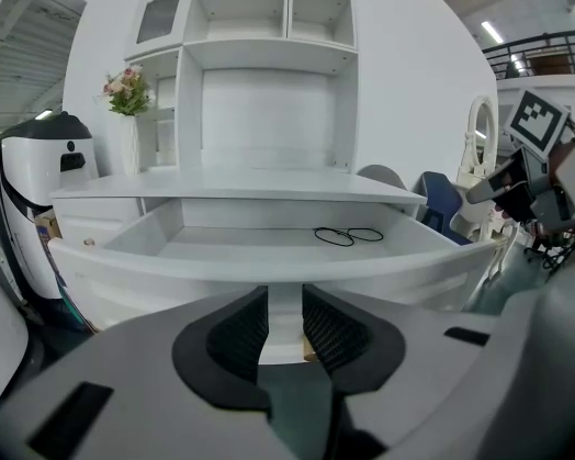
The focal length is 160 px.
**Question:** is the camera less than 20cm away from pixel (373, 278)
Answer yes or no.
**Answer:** Yes.

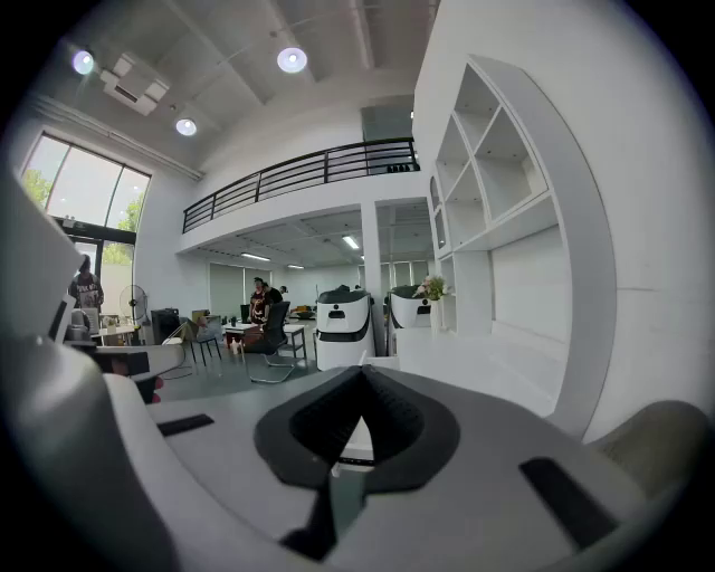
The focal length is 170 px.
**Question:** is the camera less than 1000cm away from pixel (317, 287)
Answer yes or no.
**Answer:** Yes.

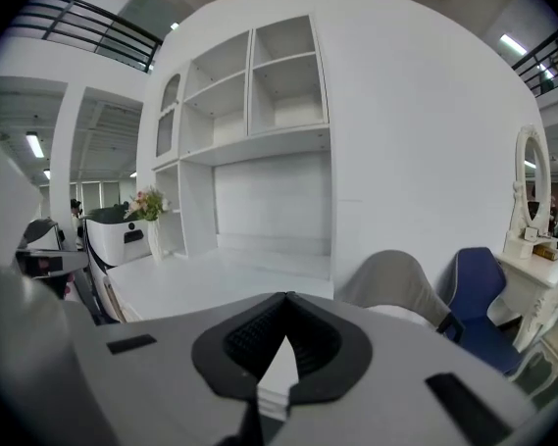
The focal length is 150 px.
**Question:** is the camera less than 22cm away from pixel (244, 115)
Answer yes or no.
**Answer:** No.

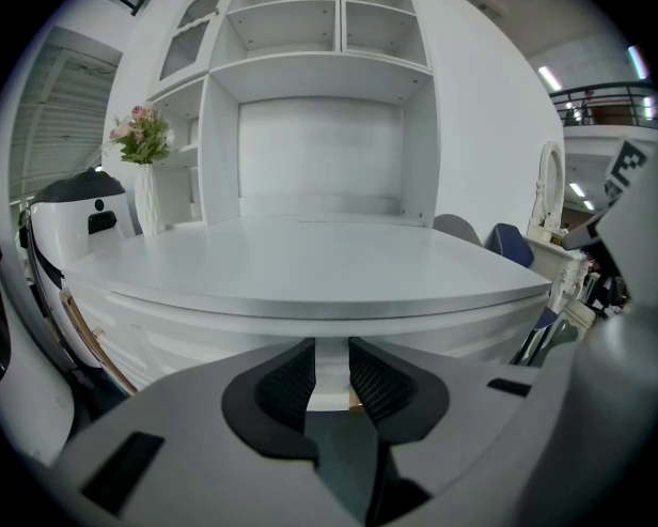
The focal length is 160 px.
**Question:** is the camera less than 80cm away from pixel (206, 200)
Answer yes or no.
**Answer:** Yes.

